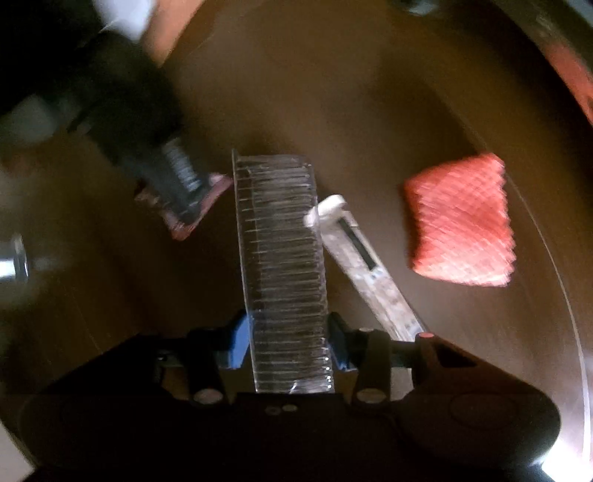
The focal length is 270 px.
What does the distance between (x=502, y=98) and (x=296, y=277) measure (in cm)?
28.2

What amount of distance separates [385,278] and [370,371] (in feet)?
0.535

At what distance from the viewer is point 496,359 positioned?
0.215 m

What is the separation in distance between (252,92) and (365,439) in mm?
265

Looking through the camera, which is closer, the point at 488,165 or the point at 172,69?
the point at 488,165

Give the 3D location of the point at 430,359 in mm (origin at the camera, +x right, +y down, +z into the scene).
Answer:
(42, 32, 70)

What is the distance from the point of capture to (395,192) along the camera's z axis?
0.716 feet

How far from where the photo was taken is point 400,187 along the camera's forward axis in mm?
217

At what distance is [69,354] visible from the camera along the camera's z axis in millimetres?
284

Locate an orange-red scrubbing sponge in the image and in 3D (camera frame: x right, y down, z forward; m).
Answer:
[461,221], at (0.139, -0.025, 0.191)

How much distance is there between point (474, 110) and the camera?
0.650ft

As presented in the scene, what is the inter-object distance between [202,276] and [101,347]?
18.3 centimetres

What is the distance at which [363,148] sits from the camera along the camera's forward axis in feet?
0.717

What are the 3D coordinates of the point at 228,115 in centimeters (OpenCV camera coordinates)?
(-5.7, -12.7, 23.1)

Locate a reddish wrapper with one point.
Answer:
(200, 211)

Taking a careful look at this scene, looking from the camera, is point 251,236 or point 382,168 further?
point 382,168

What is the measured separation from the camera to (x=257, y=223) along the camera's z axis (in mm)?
153

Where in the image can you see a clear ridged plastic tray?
[282,260]

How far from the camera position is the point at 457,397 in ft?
0.163

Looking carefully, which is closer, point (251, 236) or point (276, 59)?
point (251, 236)
